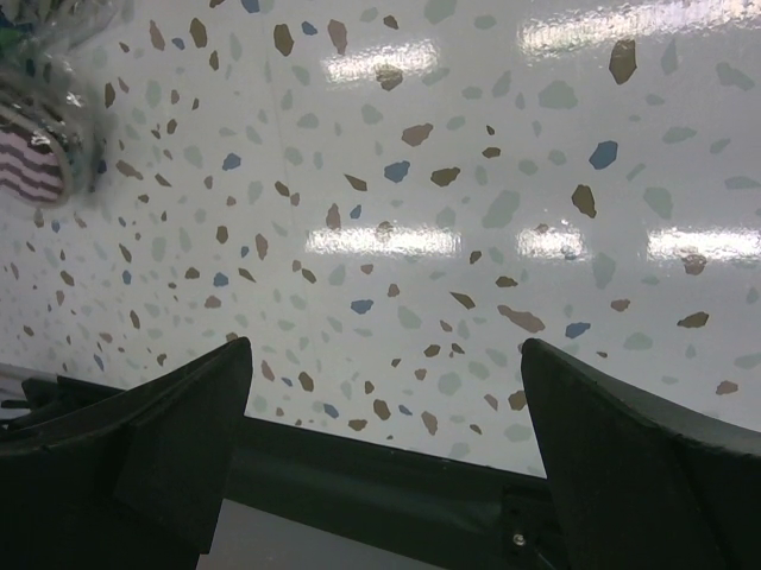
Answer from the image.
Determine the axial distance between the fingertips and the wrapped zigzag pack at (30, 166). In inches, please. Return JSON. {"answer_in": 8.6}
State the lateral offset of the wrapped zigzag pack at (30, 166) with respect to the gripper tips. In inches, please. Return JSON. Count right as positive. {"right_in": -10.8}
